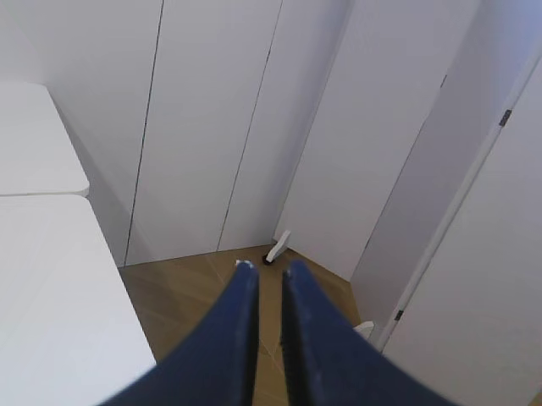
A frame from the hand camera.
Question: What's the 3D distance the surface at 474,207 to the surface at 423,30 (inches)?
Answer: About 23.9in

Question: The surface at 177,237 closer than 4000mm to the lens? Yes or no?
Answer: Yes

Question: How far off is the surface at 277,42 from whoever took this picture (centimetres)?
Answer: About 140.9cm

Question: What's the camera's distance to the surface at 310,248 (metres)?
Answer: About 1.792m

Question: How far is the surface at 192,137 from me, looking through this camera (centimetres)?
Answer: About 143.5cm

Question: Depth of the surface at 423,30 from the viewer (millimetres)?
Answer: About 1350mm

